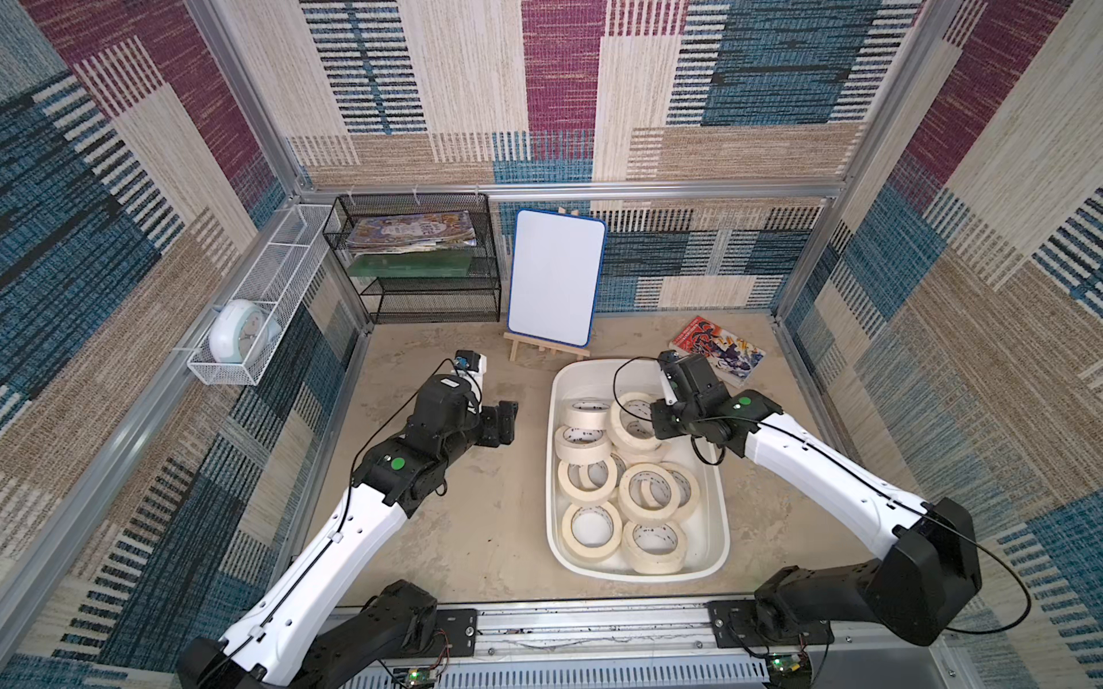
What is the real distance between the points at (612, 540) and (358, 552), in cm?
49.7
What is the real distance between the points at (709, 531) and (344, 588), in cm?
64.5
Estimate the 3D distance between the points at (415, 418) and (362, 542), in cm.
15.1
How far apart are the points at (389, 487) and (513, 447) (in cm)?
47.3
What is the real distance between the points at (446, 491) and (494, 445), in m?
0.100
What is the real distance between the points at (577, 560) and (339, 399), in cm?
73.1
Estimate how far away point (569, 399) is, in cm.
104.2
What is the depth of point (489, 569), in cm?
81.9
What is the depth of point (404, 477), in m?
0.492
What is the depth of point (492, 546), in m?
0.849
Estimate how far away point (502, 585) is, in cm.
79.9
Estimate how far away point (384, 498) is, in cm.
47.6
